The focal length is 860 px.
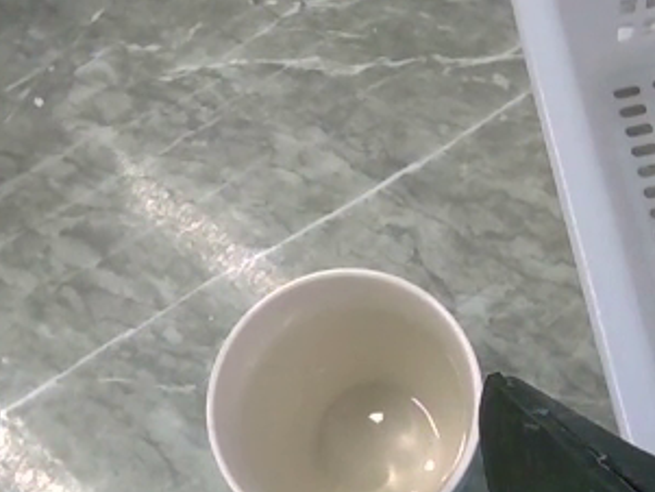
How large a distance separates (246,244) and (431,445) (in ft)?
0.407

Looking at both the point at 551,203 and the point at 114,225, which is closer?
the point at 551,203

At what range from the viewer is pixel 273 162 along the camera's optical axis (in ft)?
1.318

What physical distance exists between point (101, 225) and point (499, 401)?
301mm

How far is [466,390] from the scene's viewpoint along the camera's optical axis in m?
0.253

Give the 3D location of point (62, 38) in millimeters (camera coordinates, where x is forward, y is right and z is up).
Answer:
(450, -141, 110)

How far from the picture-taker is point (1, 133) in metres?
0.435

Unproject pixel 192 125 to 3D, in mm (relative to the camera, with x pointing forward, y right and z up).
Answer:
(417, -66, 58)

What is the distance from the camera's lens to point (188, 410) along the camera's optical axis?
1.199ft

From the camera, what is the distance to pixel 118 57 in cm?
43.9

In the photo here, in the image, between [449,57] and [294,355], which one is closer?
[294,355]

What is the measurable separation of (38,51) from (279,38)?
0.434 ft

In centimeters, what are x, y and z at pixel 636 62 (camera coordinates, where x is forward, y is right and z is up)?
(37.7, 13.1, 7.8)

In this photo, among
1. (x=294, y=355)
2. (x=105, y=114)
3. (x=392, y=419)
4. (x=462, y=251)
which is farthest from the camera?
(x=105, y=114)

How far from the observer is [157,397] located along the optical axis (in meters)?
0.370

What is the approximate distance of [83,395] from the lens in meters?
0.376

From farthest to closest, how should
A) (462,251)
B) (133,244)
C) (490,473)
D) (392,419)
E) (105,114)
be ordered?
(105,114), (133,244), (462,251), (392,419), (490,473)

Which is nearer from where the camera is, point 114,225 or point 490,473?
point 490,473

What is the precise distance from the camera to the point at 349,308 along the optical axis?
28.0 centimetres

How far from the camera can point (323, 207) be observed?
389 mm

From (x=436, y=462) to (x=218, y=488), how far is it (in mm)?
92

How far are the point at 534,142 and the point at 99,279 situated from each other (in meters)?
0.207

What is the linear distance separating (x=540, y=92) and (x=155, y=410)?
208 millimetres
